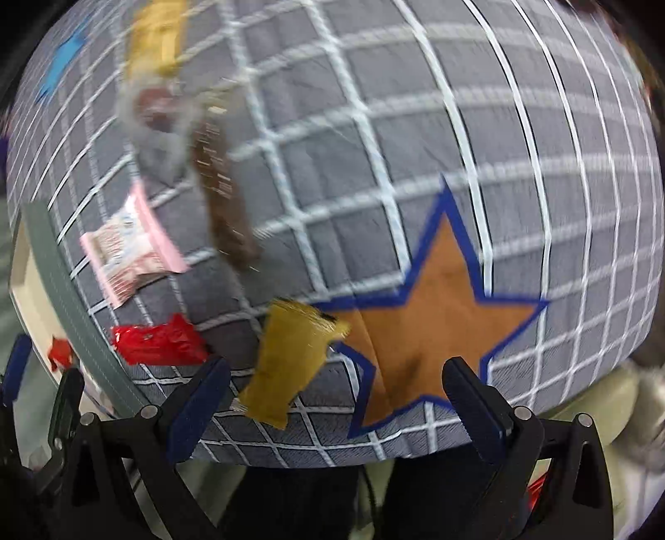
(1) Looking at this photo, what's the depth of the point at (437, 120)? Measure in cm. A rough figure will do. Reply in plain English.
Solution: Relative to the camera, the point at (437, 120) sits at a depth of 9 cm.
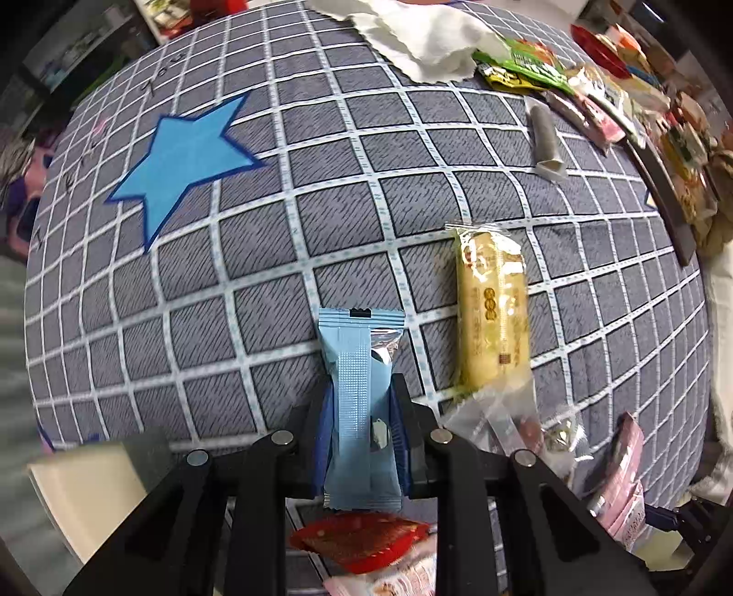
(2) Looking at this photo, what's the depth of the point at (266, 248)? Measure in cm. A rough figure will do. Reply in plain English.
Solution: Relative to the camera, the point at (266, 248) sits at a depth of 12 cm.
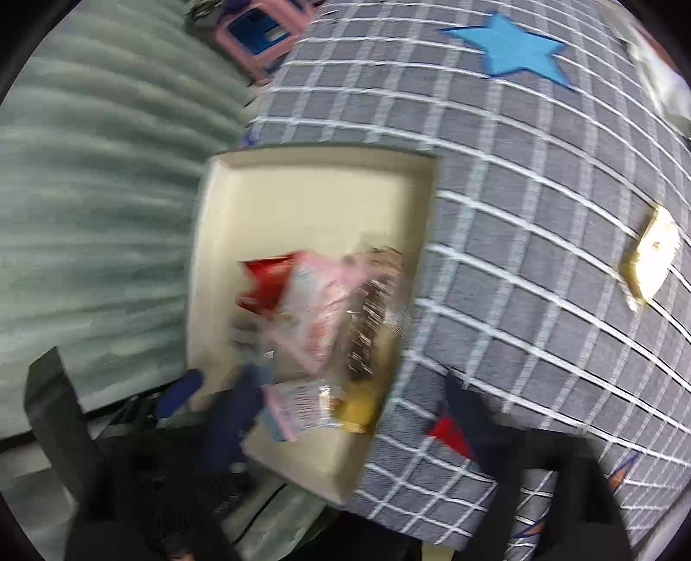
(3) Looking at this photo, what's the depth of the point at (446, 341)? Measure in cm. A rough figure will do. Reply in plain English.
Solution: Relative to the camera, the point at (446, 341) sits at a depth of 18 cm.
